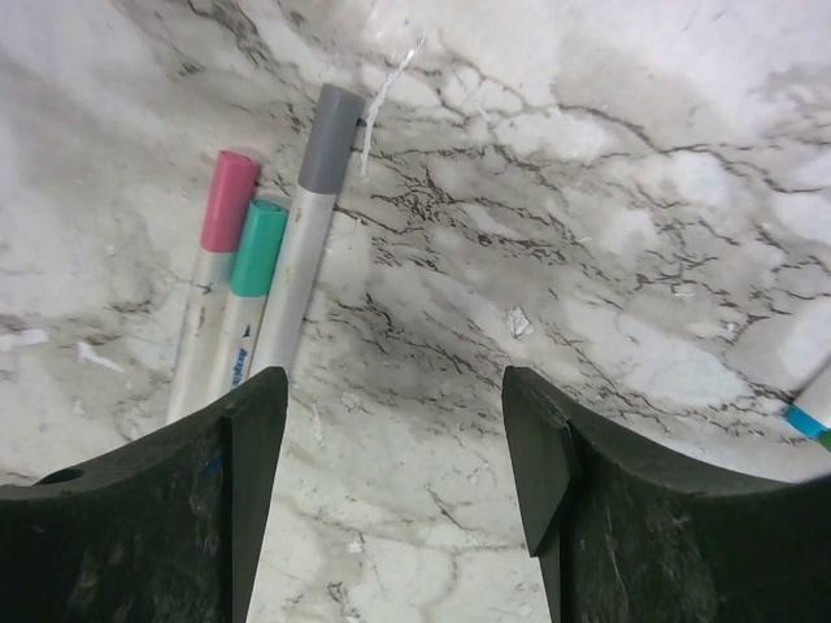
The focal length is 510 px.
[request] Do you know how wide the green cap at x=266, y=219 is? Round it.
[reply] roughly 1 cm
